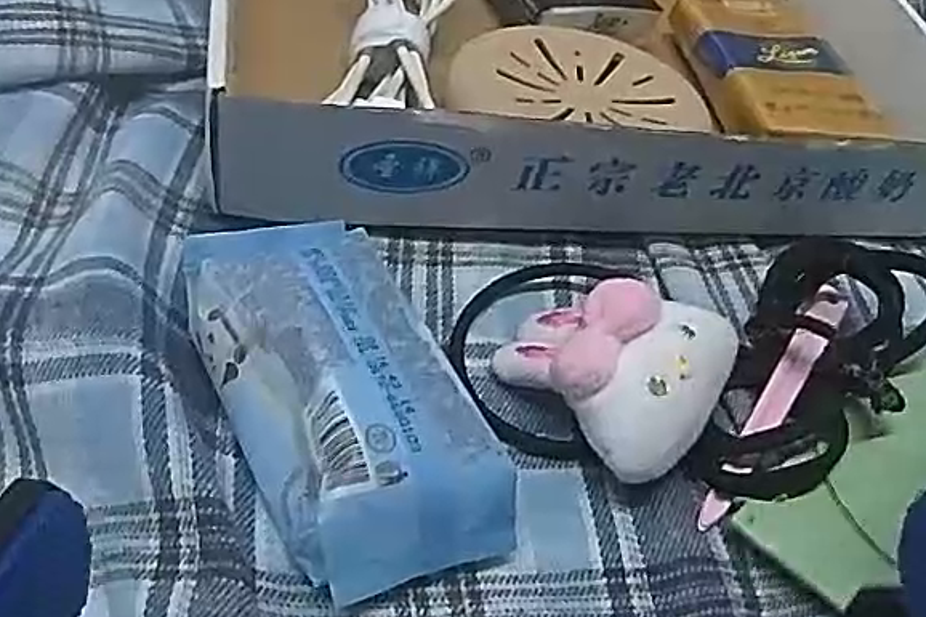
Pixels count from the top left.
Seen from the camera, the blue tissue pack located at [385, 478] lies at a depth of 7 inches.
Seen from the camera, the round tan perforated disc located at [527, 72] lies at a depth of 11 inches.
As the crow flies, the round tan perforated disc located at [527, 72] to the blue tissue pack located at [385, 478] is 6 inches.
